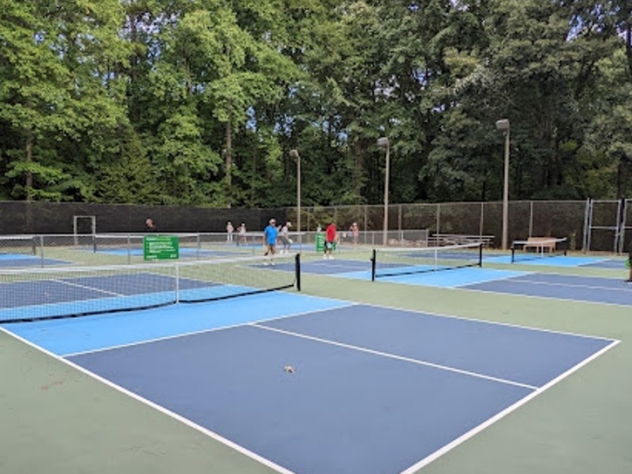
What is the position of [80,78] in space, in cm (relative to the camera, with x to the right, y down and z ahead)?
(-1667, -1111, 3592)

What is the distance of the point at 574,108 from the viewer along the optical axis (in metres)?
34.2

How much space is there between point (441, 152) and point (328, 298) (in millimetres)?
28827

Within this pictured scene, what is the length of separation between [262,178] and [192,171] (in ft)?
26.0

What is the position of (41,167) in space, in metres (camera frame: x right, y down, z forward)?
(-18.45, -4.61, 33.56)

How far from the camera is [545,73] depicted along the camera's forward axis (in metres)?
32.6

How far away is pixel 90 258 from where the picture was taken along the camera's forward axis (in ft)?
67.1

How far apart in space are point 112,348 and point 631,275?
1378 cm

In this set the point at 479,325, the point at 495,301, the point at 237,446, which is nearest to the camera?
the point at 237,446

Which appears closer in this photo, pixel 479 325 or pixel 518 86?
pixel 479 325

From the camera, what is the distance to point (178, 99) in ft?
139

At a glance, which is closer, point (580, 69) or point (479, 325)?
point (479, 325)

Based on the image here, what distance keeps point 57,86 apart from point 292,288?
2979 centimetres

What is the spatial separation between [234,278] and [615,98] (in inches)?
1089

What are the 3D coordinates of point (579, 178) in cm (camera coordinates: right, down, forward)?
(2200, -483, 4504)

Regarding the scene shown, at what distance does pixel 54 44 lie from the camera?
3484cm

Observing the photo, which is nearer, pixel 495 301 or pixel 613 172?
pixel 495 301

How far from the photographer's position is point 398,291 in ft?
41.7

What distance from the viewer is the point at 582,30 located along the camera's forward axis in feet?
115

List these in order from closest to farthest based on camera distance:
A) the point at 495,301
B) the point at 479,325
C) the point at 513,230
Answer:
the point at 479,325 → the point at 495,301 → the point at 513,230

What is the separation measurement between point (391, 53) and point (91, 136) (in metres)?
23.3

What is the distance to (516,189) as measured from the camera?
43439 millimetres

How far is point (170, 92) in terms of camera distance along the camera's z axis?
4231 centimetres
